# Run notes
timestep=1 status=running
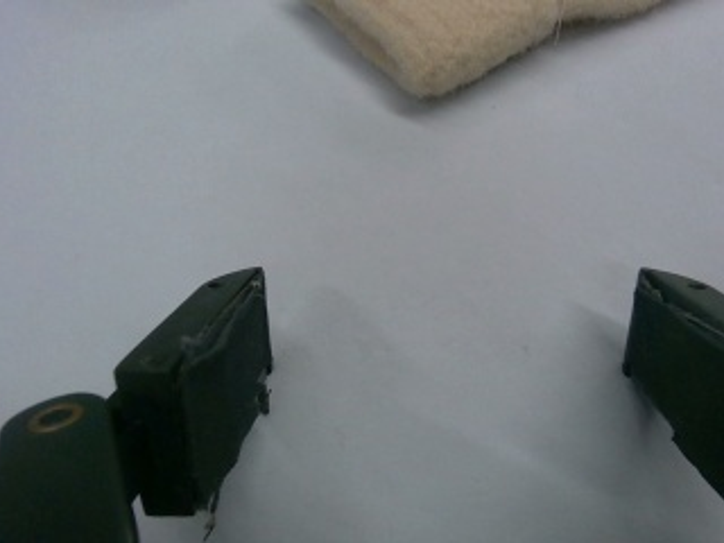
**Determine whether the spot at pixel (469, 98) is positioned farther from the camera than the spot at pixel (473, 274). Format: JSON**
{"estimate": true}

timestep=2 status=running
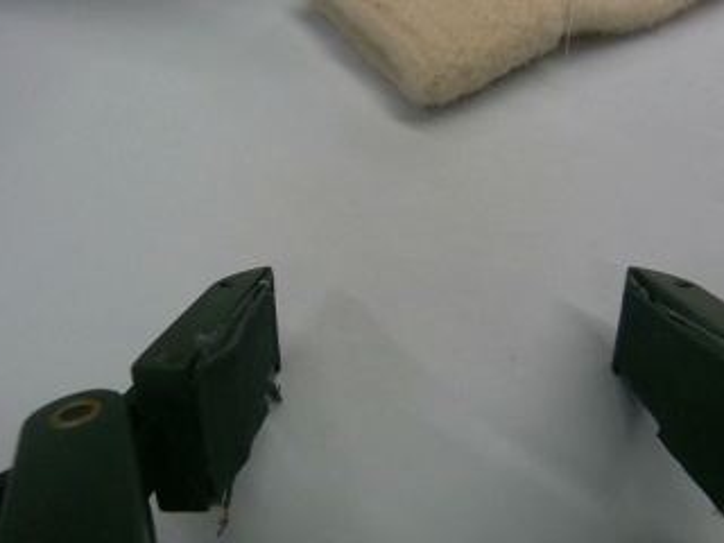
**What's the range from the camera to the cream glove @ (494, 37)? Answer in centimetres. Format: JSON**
{"estimate_cm": 13.1}

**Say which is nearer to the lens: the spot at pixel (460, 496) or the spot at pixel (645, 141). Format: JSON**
{"estimate": "spot at pixel (460, 496)"}

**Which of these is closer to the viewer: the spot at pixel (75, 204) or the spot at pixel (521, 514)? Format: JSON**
{"estimate": "spot at pixel (521, 514)"}

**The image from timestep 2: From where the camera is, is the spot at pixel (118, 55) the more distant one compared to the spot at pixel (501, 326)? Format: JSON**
{"estimate": true}

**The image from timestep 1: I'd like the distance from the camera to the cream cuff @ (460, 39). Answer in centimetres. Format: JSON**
{"estimate_cm": 12.9}

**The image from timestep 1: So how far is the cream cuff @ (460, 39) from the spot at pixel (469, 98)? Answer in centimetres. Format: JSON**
{"estimate_cm": 1.7}

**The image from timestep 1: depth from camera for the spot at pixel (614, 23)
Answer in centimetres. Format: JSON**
{"estimate_cm": 15.1}

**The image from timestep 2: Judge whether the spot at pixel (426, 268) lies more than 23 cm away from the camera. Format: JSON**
{"estimate": false}

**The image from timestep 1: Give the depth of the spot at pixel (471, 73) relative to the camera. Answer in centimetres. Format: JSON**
{"estimate_cm": 13.3}

